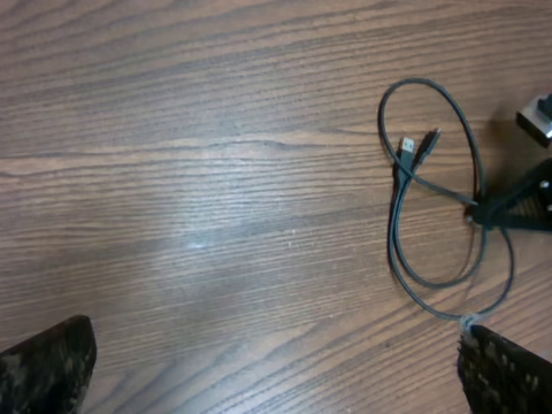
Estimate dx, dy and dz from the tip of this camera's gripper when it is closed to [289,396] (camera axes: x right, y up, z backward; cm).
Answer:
(1.0, -12.2, -21.0)

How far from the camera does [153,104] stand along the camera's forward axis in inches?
11.34

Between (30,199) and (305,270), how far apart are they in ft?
0.693

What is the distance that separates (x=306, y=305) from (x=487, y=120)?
0.270m

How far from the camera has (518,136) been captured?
1.298ft

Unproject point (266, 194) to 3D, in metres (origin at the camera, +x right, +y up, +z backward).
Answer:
(-0.008, 0.010, -0.310)

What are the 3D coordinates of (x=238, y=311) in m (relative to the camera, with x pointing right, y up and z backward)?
(-0.030, -0.083, -0.297)

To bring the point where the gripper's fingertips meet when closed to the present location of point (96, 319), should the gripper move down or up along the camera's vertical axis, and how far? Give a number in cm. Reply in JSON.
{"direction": "down", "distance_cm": 4.6}

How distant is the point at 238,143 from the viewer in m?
0.305

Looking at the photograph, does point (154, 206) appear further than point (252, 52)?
No

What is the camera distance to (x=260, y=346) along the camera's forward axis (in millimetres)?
301

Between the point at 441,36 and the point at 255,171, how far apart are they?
243mm

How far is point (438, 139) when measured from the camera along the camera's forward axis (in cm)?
36.5

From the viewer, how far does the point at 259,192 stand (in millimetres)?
308

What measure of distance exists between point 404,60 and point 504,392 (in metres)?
0.342

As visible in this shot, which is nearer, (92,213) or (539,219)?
(92,213)

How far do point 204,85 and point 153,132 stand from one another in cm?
5.6

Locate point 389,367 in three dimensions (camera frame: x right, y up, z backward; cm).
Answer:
(10.2, -14.5, -33.4)

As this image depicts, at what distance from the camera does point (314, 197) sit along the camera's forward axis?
322 millimetres

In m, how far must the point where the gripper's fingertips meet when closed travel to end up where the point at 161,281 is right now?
0.207

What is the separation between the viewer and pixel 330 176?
1.075 feet

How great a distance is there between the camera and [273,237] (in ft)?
1.014

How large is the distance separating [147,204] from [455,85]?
318 mm

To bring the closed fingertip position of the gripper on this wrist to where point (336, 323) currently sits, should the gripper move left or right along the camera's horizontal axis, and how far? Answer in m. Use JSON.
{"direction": "right", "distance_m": 0.051}

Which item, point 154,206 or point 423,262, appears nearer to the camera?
point 154,206
